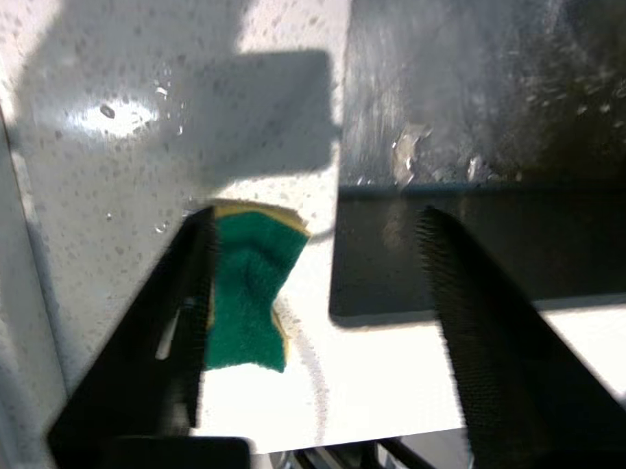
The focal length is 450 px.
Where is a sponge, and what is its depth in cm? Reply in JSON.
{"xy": [261, 230], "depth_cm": 22.2}
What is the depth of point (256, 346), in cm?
23.8
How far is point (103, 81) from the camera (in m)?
0.188
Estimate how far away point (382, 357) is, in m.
0.283
